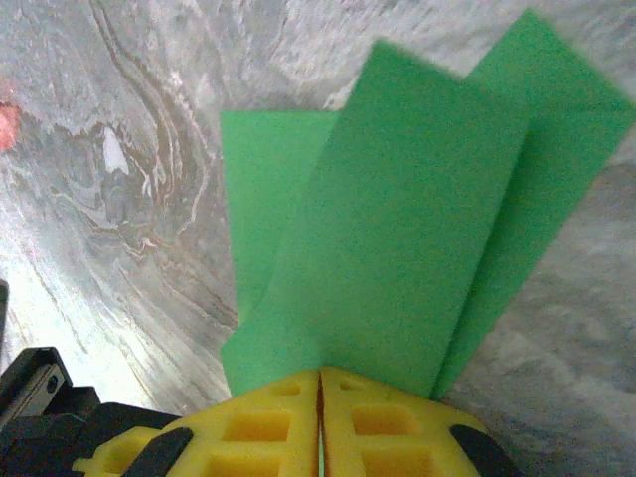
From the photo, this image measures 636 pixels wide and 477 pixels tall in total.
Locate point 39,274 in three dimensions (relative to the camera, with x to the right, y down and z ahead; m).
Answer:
(-0.215, 0.027, 0.294)

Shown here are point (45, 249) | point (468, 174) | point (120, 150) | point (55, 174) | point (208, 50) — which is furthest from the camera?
point (45, 249)

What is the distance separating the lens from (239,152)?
0.312ft

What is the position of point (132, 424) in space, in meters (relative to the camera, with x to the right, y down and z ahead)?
(-0.057, 0.057, 0.118)

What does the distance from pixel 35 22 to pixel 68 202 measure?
0.084 meters

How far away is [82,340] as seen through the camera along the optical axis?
0.251m

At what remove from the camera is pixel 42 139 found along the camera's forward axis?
208mm

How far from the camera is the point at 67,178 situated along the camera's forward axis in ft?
0.639

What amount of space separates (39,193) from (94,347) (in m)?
0.101

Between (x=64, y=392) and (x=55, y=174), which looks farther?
(x=55, y=174)

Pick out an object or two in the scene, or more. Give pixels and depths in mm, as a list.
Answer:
- paper (397, 248): 70 mm

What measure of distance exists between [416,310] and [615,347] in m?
0.029

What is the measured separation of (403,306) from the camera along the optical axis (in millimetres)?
72

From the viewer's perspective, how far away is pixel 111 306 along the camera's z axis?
0.637ft

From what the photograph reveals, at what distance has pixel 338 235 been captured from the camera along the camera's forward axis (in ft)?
0.258

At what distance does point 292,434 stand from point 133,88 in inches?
4.63

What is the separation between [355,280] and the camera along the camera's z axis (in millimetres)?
79

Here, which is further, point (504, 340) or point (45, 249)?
point (45, 249)
